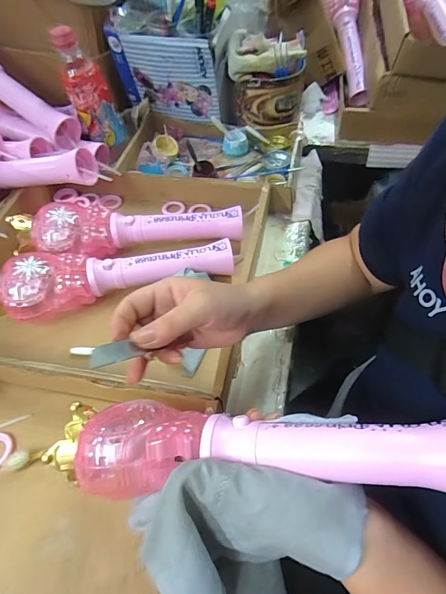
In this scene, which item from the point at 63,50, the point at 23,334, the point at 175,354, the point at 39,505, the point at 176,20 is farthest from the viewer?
the point at 176,20

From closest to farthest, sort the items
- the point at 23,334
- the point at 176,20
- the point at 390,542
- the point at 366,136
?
the point at 390,542
the point at 23,334
the point at 176,20
the point at 366,136

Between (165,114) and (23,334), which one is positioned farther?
(165,114)

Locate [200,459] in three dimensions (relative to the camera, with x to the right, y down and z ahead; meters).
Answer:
(-0.015, 0.112, 0.242)

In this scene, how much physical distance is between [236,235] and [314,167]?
240 millimetres

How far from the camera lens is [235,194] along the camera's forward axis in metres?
0.56

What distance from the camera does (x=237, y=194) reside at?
565 mm

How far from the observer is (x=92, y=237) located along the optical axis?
49.4cm

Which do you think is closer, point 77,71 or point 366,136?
point 77,71

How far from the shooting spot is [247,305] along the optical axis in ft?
0.99

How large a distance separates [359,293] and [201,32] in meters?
0.46

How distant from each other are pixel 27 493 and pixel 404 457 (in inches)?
13.60

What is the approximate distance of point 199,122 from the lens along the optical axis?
67.6 cm

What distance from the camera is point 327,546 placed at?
8.03 inches

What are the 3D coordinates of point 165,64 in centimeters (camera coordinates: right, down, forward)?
(-9.1, -37.7, 60.1)

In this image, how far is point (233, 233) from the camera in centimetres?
52.3

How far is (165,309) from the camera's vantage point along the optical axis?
0.976 feet

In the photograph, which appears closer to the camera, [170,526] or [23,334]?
[170,526]

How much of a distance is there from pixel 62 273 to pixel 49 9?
43.4cm

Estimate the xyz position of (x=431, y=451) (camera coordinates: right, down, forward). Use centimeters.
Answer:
(12.9, 9.6, 20.9)

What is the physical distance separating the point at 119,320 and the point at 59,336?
234mm

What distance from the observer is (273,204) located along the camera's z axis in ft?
1.84

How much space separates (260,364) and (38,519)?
267 mm
